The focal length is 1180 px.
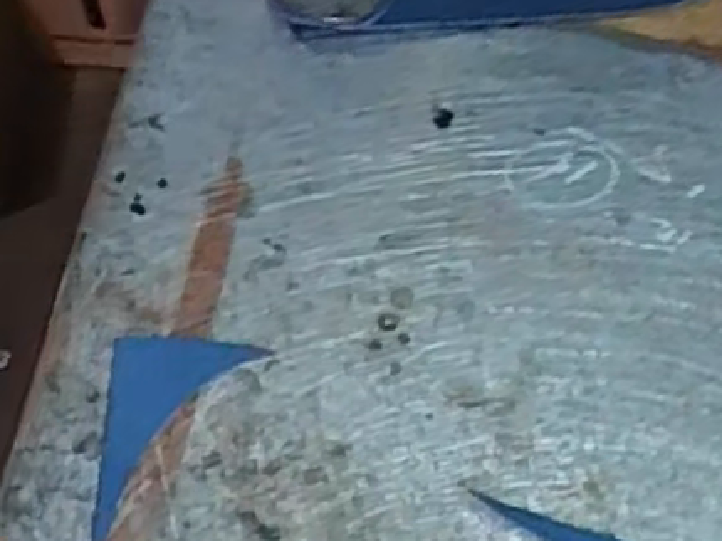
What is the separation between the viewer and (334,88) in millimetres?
498

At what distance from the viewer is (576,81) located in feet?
1.653

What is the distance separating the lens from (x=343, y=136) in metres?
0.489

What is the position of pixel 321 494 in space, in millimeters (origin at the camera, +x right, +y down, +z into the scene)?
(-14, 80, 421)

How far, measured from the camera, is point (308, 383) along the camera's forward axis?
1.441ft

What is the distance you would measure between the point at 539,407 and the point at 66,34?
1.271 m

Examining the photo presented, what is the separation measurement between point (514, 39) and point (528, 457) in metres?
0.188

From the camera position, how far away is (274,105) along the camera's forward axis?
19.39 inches

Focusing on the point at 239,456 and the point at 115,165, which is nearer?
the point at 239,456

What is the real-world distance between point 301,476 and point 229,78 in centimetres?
17.5

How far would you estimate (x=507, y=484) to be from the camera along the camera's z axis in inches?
16.82

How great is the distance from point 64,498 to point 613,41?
0.297 m

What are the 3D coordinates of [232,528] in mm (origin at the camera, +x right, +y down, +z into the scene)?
(-45, 91, 413)

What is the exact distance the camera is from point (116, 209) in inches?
18.47

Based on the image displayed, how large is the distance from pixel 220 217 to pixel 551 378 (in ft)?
0.470

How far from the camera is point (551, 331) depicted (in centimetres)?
45.5

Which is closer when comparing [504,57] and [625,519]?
[625,519]

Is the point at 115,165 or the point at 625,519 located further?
the point at 115,165

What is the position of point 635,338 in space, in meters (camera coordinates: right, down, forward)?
(0.105, 0.026, 0.456)

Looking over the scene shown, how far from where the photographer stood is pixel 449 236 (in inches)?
18.57

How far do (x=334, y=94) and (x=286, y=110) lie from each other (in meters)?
0.022
